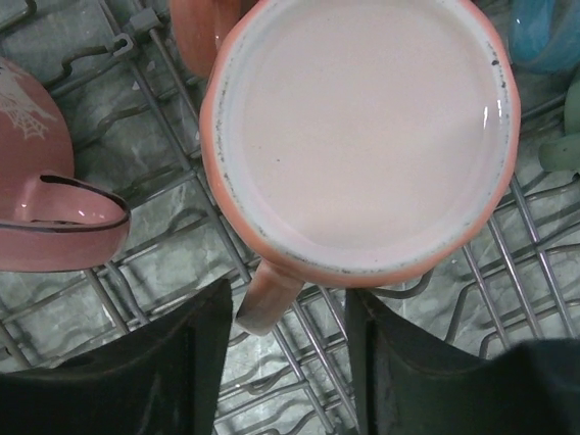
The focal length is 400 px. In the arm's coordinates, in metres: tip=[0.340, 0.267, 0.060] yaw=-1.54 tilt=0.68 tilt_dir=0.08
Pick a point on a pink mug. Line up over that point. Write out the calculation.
Pink mug: at (25, 127)
Where the gripper would land: (295, 287)
Error right in the picture ~ -0.102 m
Error up in the picture ~ 0.058 m
Picture right, in the arm's axes = (cos(yaw), sin(yaw)) = (cos(-1.54), sin(-1.54)) = (0.031, -1.000)
Picture up, in the arm's axes = (-sin(yaw), cos(yaw)) = (1.000, 0.031)
Move = error right * picture right + error up * picture up = -0.102 * (0.031, -1.000) + 0.058 * (1.000, 0.031) = (0.055, 0.104) m
Goal = tip + move = (0.340, 0.267) + (0.055, 0.104) = (0.395, 0.371) m
Distance to move = sqrt(0.055**2 + 0.104**2) = 0.118 m
Lined up to begin with (within 0.02 m)? 0.118 >= 0.02, so no
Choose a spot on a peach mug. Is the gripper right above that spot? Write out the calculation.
Peach mug: at (360, 119)
Where the gripper would land: (295, 287)
Error right in the picture ~ 0.019 m
Error up in the picture ~ 0.055 m
Picture right, in the arm's axes = (cos(yaw), sin(yaw)) = (cos(-1.54), sin(-1.54)) = (0.031, -1.000)
Picture up, in the arm's axes = (-sin(yaw), cos(yaw)) = (1.000, 0.031)
Move = error right * picture right + error up * picture up = 0.019 * (0.031, -1.000) + 0.055 * (1.000, 0.031) = (0.056, -0.017) m
Goal = tip + move = (0.340, 0.267) + (0.056, -0.017) = (0.396, 0.250) m
Distance to move = sqrt(0.056**2 + (-0.017)**2) = 0.059 m
Lined up (within 0.02 m)? 0.059 >= 0.02, so no
